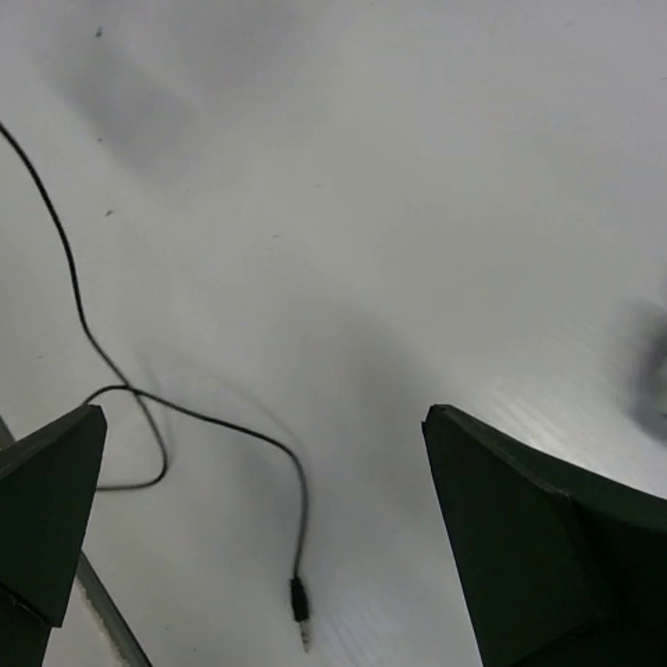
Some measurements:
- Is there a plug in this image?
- Yes
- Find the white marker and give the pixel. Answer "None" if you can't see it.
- None
